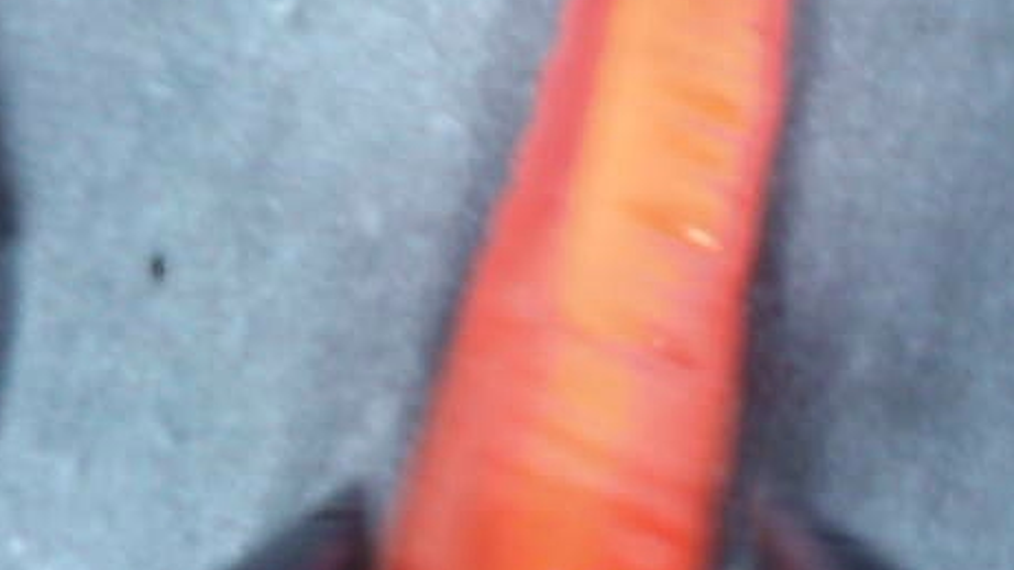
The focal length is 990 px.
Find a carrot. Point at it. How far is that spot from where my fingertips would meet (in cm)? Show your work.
Where the fingertips would meet: pixel (564, 505), depth ≈ 13.4 cm
Carrot: pixel (594, 296), depth ≈ 11.4 cm
Forward = object depth − fingertip depth = 11.4 − 13.4 = -2.0 cm
Right of the fingertips ≈ 0.4 cm
Down from the fingertips ≈ -2.8 cm
Straight-line distance = √(forward² + right² + down²) = √((-2.0)² + 0.4² + (-2.8)²) = 3.5 cm
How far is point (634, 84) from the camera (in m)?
0.119
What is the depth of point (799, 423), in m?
0.140
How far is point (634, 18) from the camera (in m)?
0.121
